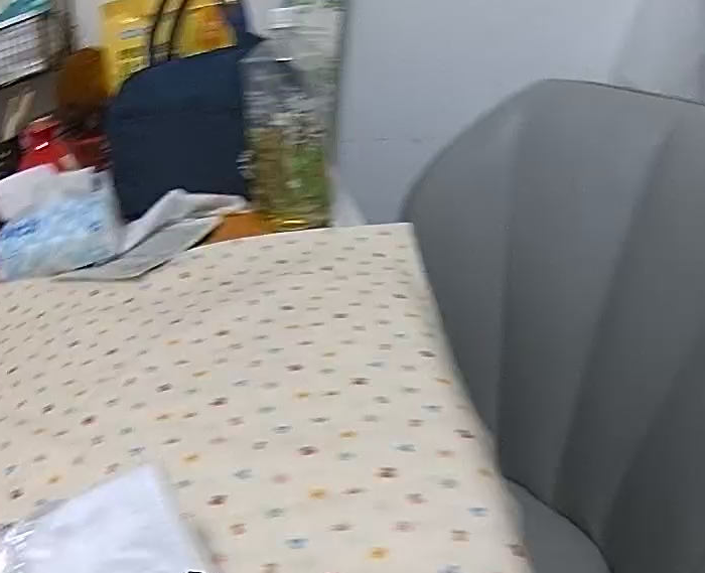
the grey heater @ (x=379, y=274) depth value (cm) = Not in the image.
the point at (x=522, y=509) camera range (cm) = 65.8
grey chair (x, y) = (x=631, y=323)
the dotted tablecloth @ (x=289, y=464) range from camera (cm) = 32.3
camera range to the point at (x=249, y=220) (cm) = 68.0
